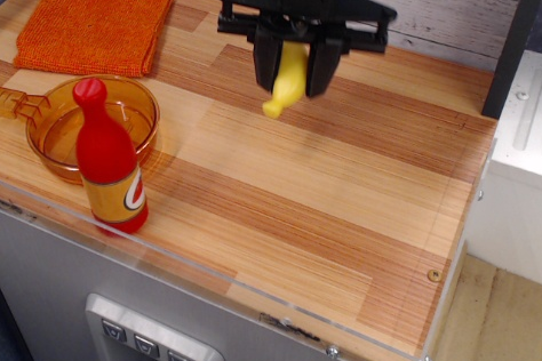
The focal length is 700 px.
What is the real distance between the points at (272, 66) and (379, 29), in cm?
6.7
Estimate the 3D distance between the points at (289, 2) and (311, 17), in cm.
1.5
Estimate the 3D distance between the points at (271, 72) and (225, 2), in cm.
5.2
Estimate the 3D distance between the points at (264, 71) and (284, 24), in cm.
3.2
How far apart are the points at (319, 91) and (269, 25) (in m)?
0.056
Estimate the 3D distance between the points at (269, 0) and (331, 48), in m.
0.046
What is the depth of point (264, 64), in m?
0.424
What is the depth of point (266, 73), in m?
0.430
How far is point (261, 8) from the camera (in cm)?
40.0
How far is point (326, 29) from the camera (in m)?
0.415
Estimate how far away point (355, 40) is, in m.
0.410
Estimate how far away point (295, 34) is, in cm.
41.5
